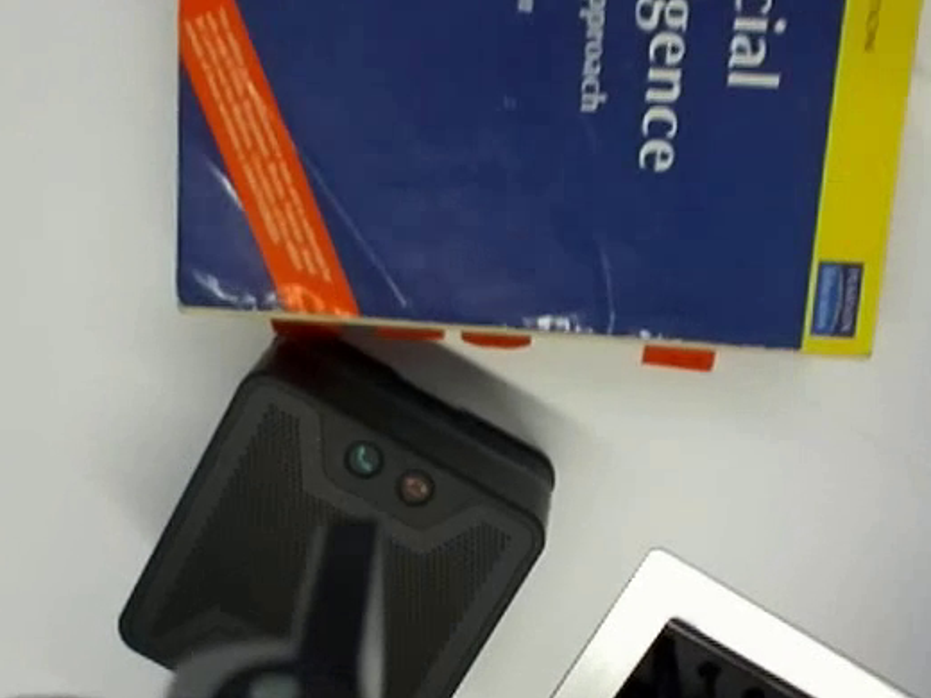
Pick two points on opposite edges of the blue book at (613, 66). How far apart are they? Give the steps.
Real span ≈ 24.5 cm
Opposite edges: (182, 65), (911, 68)
Span in pixels = √((911 - 182)² + (68 - 65)²) = 729 px
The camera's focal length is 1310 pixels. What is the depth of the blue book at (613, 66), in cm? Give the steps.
Depth = focal length × real span / span in pixels = 1310 × 24.5 / 729 = 44.0 cm
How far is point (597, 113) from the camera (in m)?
0.445
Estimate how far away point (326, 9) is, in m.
0.444
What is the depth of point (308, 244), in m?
0.463
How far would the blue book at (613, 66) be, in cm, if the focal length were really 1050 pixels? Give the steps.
Depth = focal length × real span / span in pixels = 1050 × 24.5 / 729 = 35.3 cm
